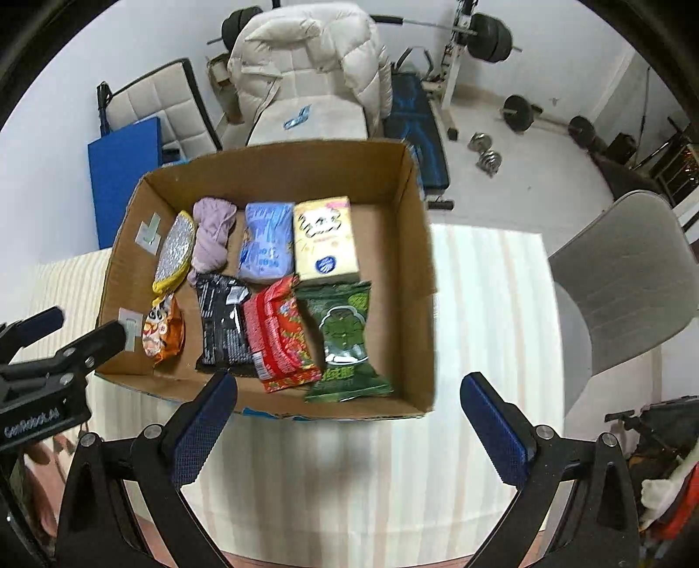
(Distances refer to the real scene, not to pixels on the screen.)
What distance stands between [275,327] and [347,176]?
18.5 centimetres

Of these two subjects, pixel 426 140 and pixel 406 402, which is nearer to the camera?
pixel 406 402

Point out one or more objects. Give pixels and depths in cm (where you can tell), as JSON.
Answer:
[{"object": "red packet", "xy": [279, 331], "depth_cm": 24.6}, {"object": "grey chair", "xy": [624, 280]}, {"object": "blue tissue pack", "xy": [266, 241], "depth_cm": 27.9}, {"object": "orange snack bag", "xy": [163, 331], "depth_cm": 24.7}, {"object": "striped tablecloth", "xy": [489, 306], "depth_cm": 30.8}, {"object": "lilac cloth", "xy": [211, 238], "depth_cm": 27.9}]

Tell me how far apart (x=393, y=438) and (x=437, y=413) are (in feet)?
0.187

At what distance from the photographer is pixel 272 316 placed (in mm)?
245

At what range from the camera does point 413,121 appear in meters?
1.122

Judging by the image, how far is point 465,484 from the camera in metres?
0.246

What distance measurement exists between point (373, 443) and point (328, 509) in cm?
10.2

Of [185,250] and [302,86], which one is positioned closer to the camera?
[185,250]

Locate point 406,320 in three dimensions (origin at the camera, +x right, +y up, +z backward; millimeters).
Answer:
(58, -24, -268)

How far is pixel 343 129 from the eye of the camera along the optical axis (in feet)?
2.604

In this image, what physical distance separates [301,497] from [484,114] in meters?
2.159

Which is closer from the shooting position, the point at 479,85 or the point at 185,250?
the point at 185,250

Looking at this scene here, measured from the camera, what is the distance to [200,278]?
0.935 feet

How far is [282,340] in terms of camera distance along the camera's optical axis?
24.4 centimetres

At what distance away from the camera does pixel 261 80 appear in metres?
0.738

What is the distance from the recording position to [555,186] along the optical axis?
4.044 feet

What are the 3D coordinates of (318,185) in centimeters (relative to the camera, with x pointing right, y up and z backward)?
(-3.6, 13.3, -30.2)
